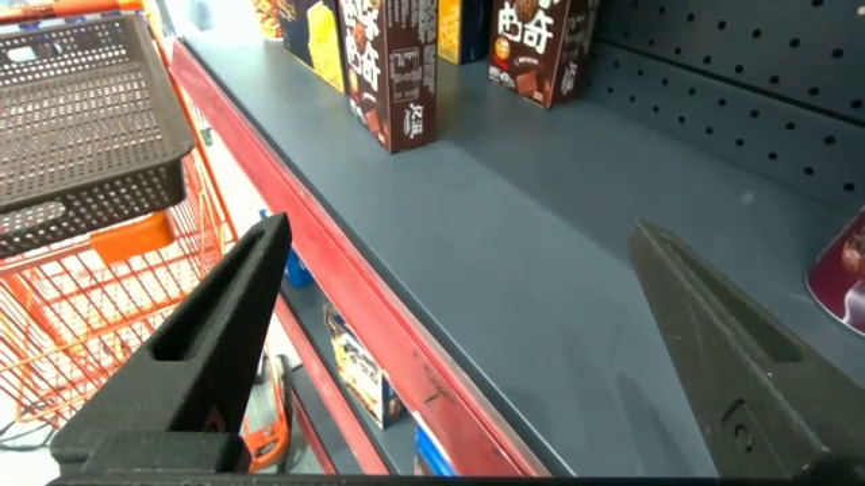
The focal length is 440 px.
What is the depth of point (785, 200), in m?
0.325
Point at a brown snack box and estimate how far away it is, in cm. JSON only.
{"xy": [542, 29], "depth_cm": 39.0}
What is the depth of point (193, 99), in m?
0.510
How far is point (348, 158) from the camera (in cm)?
36.4
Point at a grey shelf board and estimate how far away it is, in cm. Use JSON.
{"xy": [488, 216], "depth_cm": 31.5}
